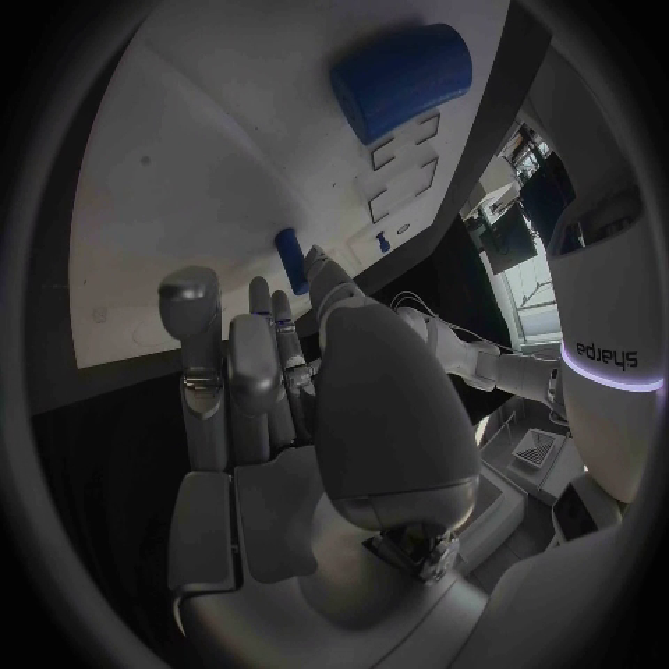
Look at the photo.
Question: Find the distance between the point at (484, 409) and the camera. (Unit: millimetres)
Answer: Approx. 1281 mm

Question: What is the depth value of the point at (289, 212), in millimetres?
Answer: Approx. 109 mm

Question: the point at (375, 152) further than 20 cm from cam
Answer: No

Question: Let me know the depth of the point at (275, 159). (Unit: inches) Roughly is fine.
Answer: Approx. 3 in

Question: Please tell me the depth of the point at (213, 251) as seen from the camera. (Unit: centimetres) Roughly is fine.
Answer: Approx. 10 cm

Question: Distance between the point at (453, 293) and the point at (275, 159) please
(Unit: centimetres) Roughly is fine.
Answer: Approx. 156 cm

